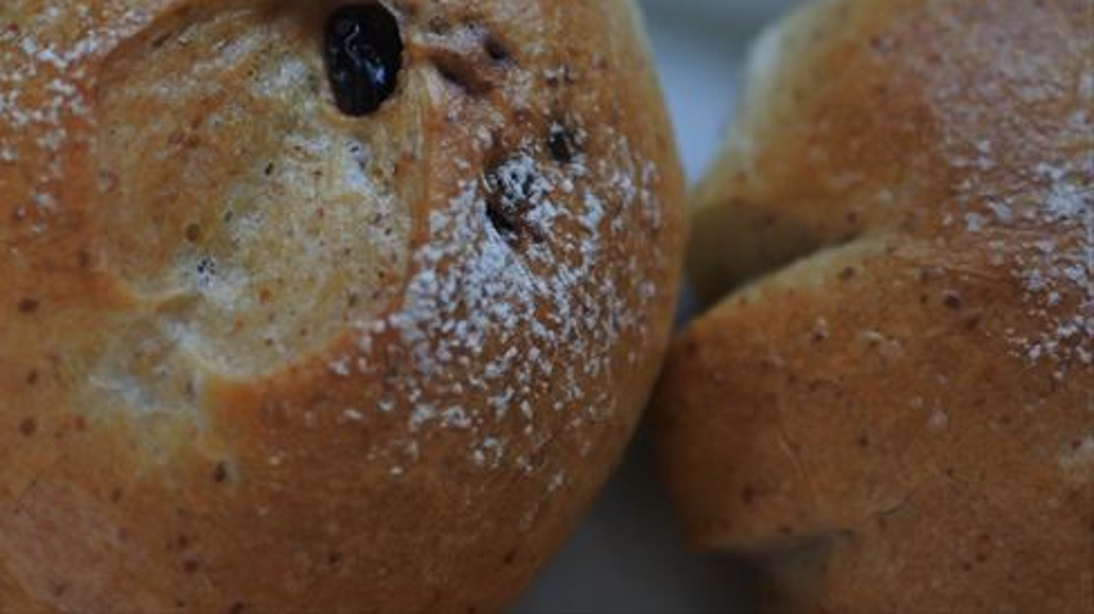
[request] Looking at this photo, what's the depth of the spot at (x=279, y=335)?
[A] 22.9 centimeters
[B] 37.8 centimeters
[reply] [A]
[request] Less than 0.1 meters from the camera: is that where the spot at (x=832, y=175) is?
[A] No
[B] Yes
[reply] [A]
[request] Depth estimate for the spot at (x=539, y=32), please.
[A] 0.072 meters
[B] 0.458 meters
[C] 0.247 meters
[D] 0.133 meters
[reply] [C]
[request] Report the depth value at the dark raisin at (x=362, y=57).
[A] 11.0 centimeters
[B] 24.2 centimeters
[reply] [B]
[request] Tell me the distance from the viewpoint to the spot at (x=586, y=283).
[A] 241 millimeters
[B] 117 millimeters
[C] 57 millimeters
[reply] [A]
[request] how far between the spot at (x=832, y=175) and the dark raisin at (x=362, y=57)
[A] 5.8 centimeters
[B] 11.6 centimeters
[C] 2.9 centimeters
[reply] [A]
